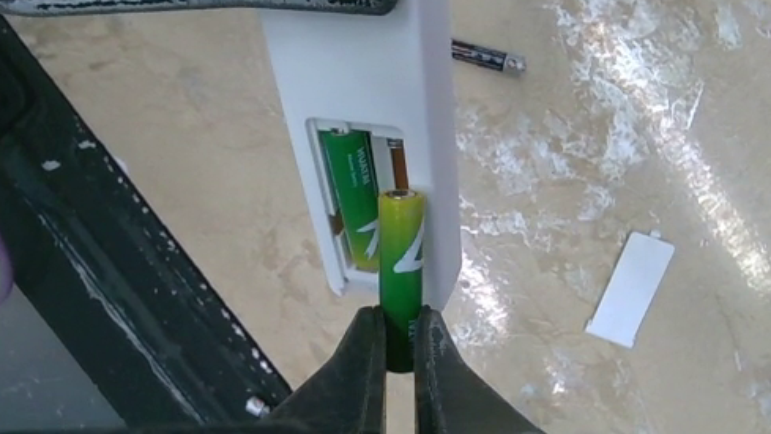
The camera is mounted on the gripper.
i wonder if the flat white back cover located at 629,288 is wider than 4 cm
no
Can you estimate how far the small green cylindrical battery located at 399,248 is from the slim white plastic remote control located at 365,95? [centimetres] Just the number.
3.3
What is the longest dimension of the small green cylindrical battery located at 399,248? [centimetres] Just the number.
4.1
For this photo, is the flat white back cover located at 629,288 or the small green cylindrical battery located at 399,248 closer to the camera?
small green cylindrical battery
